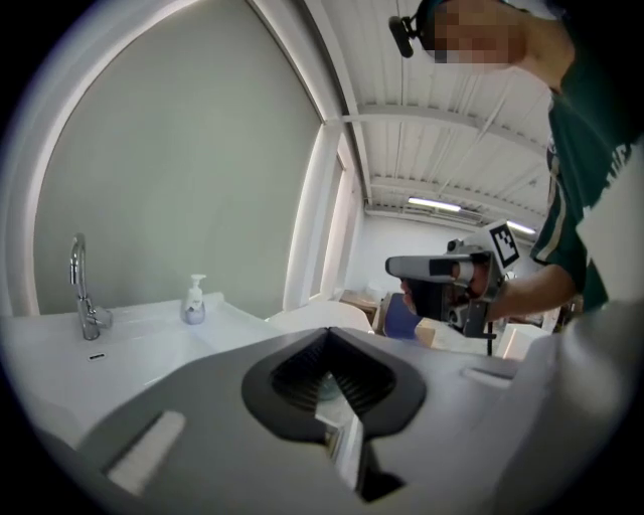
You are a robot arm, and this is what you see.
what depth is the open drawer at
Not in this picture
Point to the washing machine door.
Not visible
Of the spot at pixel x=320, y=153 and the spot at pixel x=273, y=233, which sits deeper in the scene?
The spot at pixel x=320, y=153
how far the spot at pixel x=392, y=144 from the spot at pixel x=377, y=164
59 centimeters
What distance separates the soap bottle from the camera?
38 centimeters
